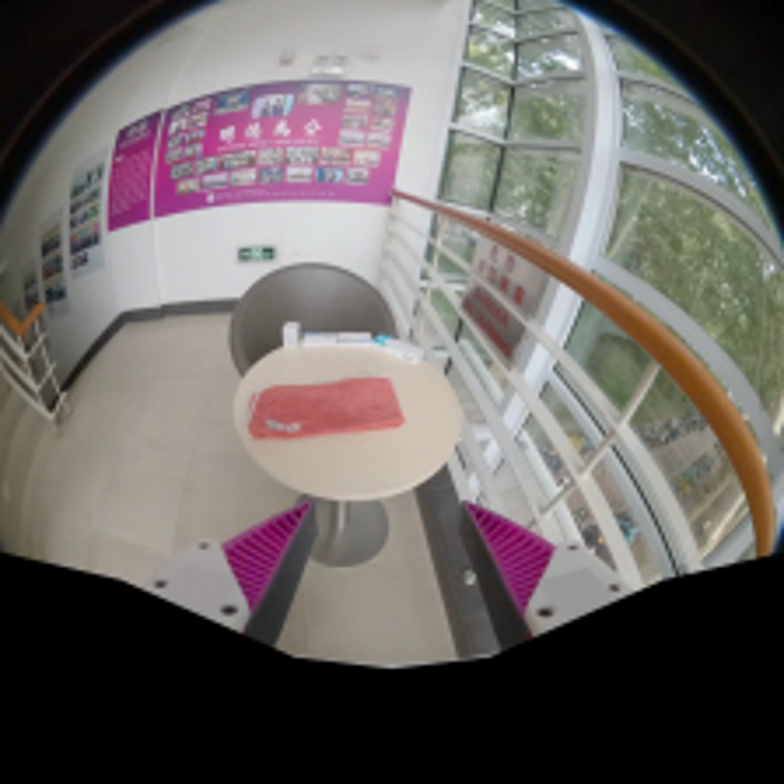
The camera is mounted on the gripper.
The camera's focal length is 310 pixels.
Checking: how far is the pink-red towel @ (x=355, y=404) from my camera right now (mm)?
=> 739 mm
